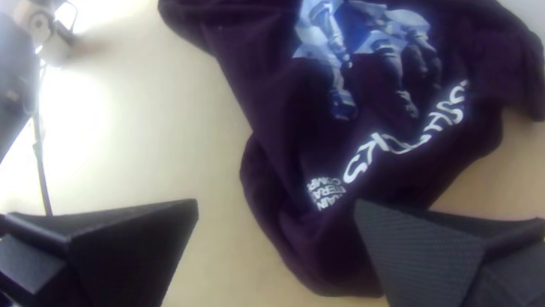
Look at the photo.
the spot at pixel (113, 81) observed depth: 29.9 cm
the spot at pixel (435, 88) distance to camera: 20.9 cm
the spot at pixel (458, 49) ↔ the spot at pixel (272, 110) distance: 23.0 cm
the spot at pixel (458, 49) observed depth: 22.1 cm
